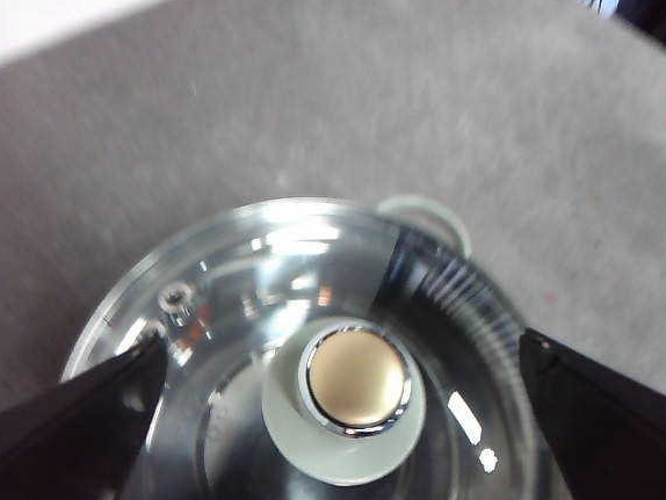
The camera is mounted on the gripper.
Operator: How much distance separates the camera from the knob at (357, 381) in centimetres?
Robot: 21.0 cm
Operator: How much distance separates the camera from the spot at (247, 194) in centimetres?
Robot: 47.7 cm
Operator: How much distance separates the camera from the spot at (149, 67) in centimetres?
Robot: 53.9 cm
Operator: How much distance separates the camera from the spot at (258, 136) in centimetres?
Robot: 51.3 cm
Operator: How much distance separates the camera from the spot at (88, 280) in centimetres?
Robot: 41.7 cm
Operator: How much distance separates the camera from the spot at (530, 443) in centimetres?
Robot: 27.7 cm
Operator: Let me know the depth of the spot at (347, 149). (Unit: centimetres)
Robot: 52.2 cm
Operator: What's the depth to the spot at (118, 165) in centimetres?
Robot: 47.2 cm
